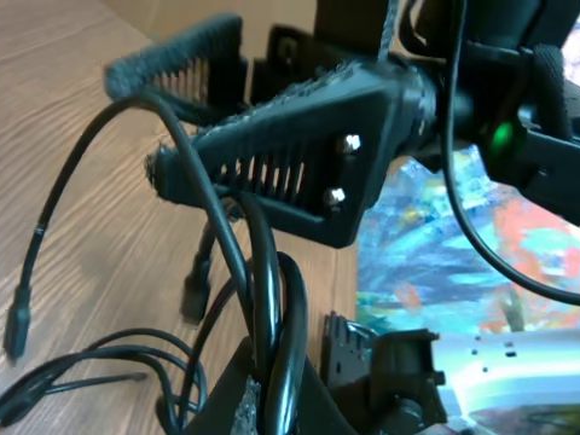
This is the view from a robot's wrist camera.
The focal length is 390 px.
- Tell me the distance from the camera to pixel (416, 266). Reply in plain English.
- 103.8 cm from the camera.
- Length of the straight line joining pixel (462, 183) and pixel (361, 346)? Reply in plain English.
- 50.3 cm
- Is pixel (361, 346) more remote from the camera than pixel (440, 393)?
- yes
- which one is more distant pixel (208, 38) or pixel (462, 183)
Reply in plain English.
- Pixel (462, 183) is deeper.
- Let me know the depth of pixel (122, 340). Reply in plain English.
- It's 38.9 cm away.
- Camera-to-pixel (207, 67) range? Reply in plain English.
- 20.9 cm or so.
